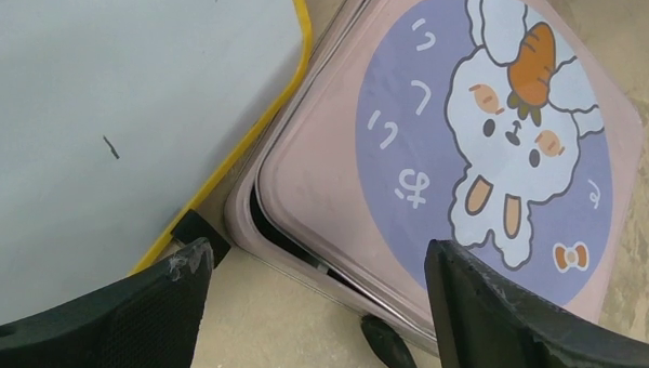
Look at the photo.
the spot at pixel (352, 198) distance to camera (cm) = 18.6
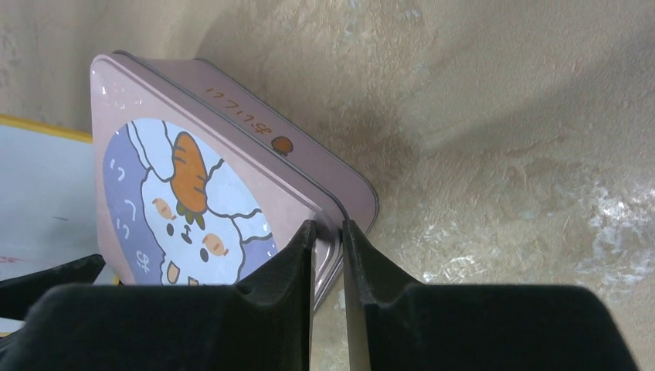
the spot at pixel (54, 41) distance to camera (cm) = 35.0
